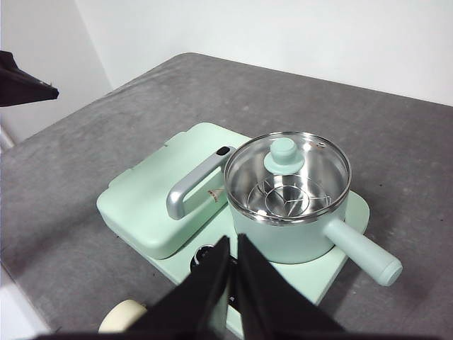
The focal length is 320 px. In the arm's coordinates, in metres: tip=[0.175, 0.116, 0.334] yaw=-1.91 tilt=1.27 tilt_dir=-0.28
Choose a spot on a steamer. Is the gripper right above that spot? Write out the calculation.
Steamer: pixel (297, 244)
Going straight down, the gripper lands: below the image
Offset right in the image ~ 0.040 m
Offset up in the image ~ 0.159 m
Image right, in the arm's axes = (cos(yaw), sin(yaw)) = (cos(-1.91), sin(-1.91)) = (-0.333, -0.943)
Image up, in the arm's axes = (-sin(yaw), cos(yaw)) = (0.943, -0.333)
Move = offset right * image right + offset up * image up = 0.040 * (-0.333, -0.943) + 0.159 * (0.943, -0.333) = (0.137, -0.091) m
New position = tip + move = (0.175, 0.116) + (0.137, -0.091) = (0.312, 0.025) m
Length of the move = sqrt(0.137**2 + (-0.091)**2) = 0.164 m
Lined up (within 0.02 m)? 0.164 >= 0.02, so no
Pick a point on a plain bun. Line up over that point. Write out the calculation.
Plain bun: pixel (124, 316)
Going straight down, the gripper lands: below the image
Offset right in the image ~ -0.185 m
Offset up in the image ~ 0.121 m
Image right, in the arm's axes = (cos(yaw), sin(yaw)) = (cos(-1.91), sin(-1.91)) = (-0.333, -0.943)
Image up, in the arm's axes = (-sin(yaw), cos(yaw)) = (0.943, -0.333)
Move = offset right * image right + offset up * image up = -0.185 * (-0.333, -0.943) + 0.121 * (0.943, -0.333) = (0.176, 0.134) m
New position = tip + move = (0.175, 0.116) + (0.176, 0.134) = (0.351, 0.250) m
Length of the move = sqrt(0.176**2 + 0.134**2) = 0.221 m
Lined up before the move (within 0.02 m)? 0.221 >= 0.02, so no
